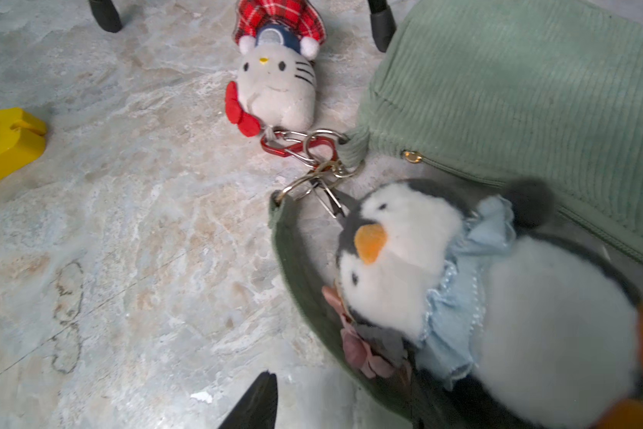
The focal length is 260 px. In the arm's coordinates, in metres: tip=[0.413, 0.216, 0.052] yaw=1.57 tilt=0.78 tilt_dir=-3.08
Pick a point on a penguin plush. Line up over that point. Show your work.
Penguin plush: pixel (483, 311)
Going straight down, the gripper lands at: (354, 336)
Gap right in the picture: about 0.042 m
Gap up in the picture: about 0.012 m
Picture right, in the arm's axes = (cos(yaw), sin(yaw)) = (cos(1.57), sin(1.57)) = (0.001, 1.000)
Picture up, in the arm's axes = (-sin(yaw), cos(yaw)) = (-1.000, 0.001)
Move = gap right * picture right + gap up * picture up = 0.042 * (0.001, 1.000) + 0.012 * (-1.000, 0.001) = (-0.012, 0.042) m
Goal = tip + move = (0.413, 0.216) + (-0.012, 0.042) = (0.401, 0.258) m
Length of the move = sqrt((-0.012)^2 + 0.042^2) = 0.044 m
Lined up to begin with (within 0.02 m)? 0.044 >= 0.02, so no
